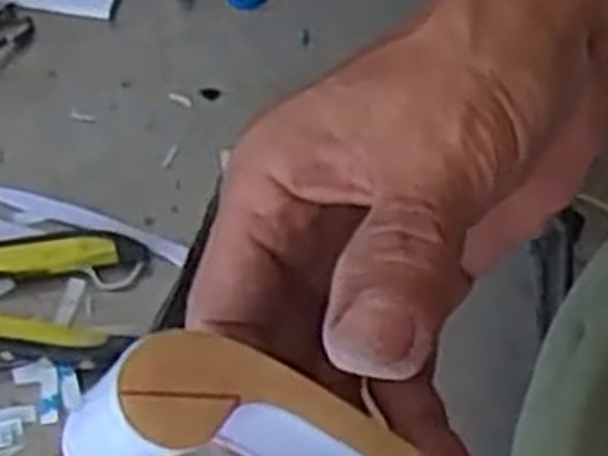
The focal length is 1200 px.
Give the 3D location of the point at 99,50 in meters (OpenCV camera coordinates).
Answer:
(-0.100, -0.086, 0.596)

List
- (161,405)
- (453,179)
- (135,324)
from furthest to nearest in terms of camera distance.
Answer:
(135,324)
(453,179)
(161,405)

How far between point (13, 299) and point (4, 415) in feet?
0.18

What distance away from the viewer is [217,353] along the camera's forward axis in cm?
24.0

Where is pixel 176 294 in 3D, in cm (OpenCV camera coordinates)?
(-5.6, 2.9, 52.1)

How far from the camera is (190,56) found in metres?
0.60

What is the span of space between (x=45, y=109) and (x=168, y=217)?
0.09 metres

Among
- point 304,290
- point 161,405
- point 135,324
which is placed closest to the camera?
point 161,405

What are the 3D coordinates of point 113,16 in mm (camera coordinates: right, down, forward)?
(-95, -104, 607)

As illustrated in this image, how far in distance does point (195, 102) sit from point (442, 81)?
1.038 ft

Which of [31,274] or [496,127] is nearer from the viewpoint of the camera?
[496,127]

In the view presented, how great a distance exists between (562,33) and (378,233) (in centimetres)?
7.5

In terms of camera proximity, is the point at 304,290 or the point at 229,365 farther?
the point at 304,290

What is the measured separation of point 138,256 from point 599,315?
219mm

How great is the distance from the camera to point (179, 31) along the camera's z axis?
1.984 feet

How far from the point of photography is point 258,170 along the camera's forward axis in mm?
292

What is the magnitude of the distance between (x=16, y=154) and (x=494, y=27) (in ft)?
1.10

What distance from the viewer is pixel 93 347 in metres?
0.50

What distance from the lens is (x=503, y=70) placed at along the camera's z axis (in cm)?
27.7

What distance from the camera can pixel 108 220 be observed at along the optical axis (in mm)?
545

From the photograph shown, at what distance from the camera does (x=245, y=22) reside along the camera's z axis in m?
0.61

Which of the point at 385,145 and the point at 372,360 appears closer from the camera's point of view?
the point at 372,360

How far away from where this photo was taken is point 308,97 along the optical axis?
29.3cm
